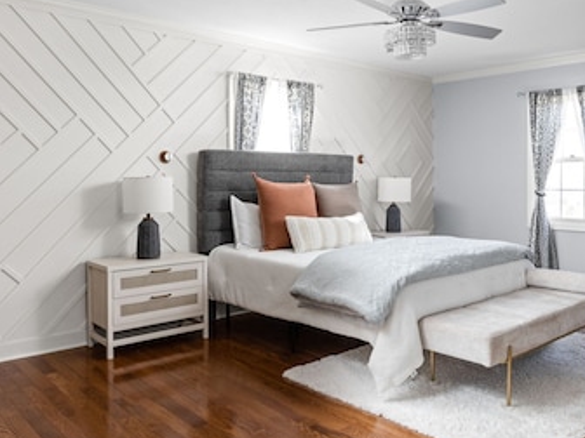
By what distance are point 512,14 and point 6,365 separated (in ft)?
14.6

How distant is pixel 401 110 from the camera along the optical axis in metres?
6.51

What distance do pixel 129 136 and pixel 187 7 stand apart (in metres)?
1.09

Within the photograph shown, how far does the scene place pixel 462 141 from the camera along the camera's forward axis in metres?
6.63

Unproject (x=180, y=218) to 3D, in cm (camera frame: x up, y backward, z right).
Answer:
(2, -478, -94)

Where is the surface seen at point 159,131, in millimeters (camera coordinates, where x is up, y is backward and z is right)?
(727, -4590, -1084)

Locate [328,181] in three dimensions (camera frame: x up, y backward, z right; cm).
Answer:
(38, -557, 37)

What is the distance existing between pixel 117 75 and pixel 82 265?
57.9 inches

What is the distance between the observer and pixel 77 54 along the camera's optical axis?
4.14m

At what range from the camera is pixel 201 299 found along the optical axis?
4.39m

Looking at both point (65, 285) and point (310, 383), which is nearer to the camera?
point (310, 383)

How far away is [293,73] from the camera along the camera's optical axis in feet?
18.0

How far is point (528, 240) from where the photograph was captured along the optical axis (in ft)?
19.8

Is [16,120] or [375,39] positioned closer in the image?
[16,120]

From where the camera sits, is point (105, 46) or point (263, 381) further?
point (105, 46)

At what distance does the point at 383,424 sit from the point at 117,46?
3336mm

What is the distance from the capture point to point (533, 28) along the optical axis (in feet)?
15.0

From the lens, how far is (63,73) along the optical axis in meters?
4.08

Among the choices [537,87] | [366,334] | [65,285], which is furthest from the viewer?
[537,87]

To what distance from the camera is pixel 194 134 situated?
4808mm

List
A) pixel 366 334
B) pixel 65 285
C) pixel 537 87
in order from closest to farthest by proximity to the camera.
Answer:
pixel 366 334 → pixel 65 285 → pixel 537 87

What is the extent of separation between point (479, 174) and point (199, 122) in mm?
3468

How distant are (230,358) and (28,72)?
2.45 meters
